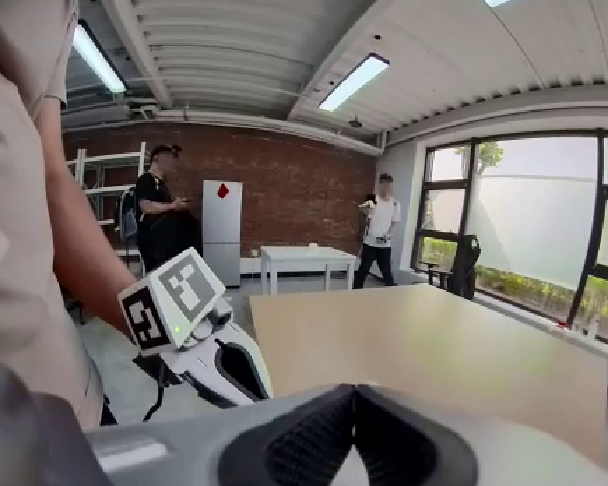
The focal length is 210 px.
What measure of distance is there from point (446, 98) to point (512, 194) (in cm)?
156.5

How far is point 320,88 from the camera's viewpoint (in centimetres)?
270.7

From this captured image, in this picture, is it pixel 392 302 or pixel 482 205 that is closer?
pixel 392 302

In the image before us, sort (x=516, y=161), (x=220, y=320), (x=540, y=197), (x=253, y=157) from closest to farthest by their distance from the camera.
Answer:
(x=220, y=320) < (x=540, y=197) < (x=516, y=161) < (x=253, y=157)

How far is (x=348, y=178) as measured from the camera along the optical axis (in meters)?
4.144

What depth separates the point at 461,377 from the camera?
32.1 centimetres

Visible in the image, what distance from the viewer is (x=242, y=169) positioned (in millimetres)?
3614

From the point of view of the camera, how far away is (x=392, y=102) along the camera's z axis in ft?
8.957

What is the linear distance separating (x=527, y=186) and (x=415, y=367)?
9.761ft

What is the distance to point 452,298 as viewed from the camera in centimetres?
85.0

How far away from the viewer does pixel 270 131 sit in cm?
363.1

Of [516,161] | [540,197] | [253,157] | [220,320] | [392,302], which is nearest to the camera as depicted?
[220,320]

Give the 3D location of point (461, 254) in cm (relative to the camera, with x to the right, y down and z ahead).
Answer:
(168.2, 7.6, 186.0)

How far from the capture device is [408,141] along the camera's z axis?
3402mm

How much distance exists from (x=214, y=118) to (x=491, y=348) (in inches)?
155.27

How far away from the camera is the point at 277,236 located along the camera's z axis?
12.893ft

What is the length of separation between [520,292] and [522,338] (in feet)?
7.509

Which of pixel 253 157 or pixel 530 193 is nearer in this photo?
pixel 530 193

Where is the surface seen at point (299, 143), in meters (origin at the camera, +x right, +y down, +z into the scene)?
(-0.122, -1.813, 3.795)

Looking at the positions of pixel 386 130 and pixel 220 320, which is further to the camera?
pixel 386 130

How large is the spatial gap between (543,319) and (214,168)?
197.74 inches

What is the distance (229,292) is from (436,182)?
371.5 centimetres

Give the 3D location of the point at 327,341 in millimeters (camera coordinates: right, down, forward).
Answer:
(56, 261, 519)
